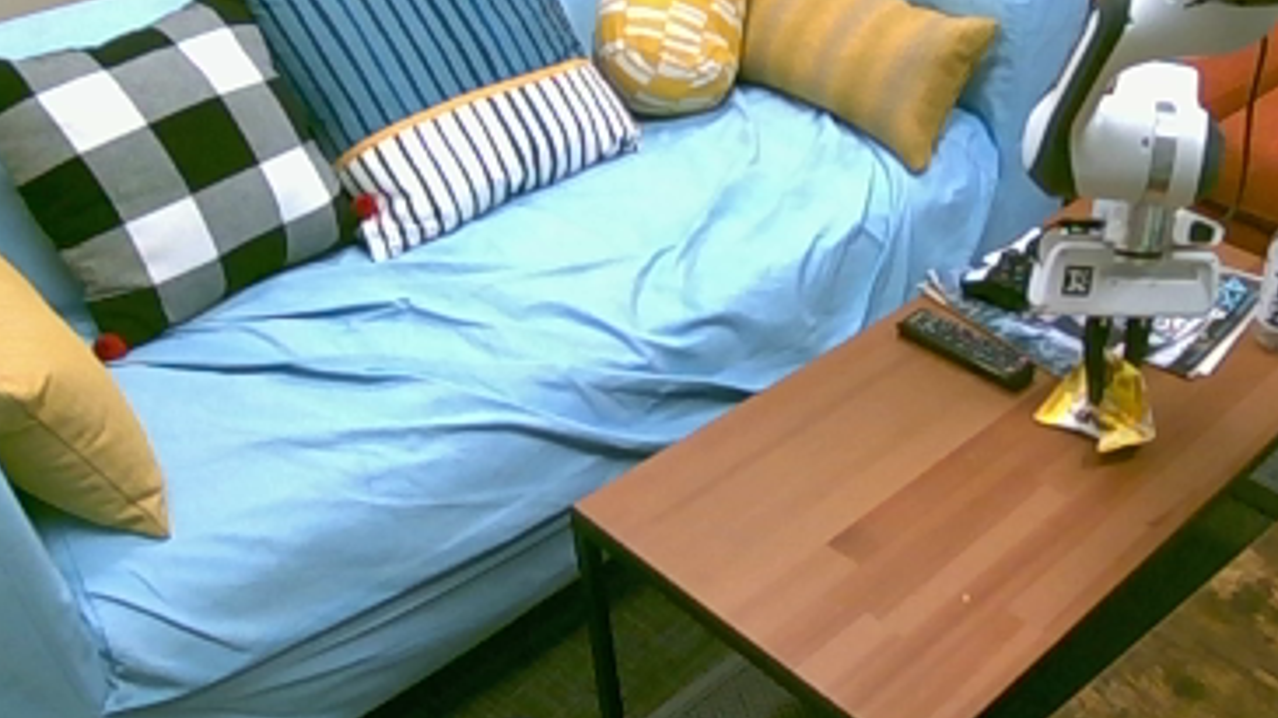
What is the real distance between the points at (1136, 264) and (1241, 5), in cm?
39.0
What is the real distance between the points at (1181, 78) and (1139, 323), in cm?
25.5
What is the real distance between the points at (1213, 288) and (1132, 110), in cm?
25.7
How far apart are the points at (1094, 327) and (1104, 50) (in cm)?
35.4
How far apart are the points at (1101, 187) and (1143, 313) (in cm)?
20.7
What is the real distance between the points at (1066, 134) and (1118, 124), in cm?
5.5
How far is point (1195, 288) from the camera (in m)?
1.415
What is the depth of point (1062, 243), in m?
1.361
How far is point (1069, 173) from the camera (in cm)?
124.7
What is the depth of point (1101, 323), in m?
1.405
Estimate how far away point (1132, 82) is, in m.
1.325
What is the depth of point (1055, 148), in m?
1.235
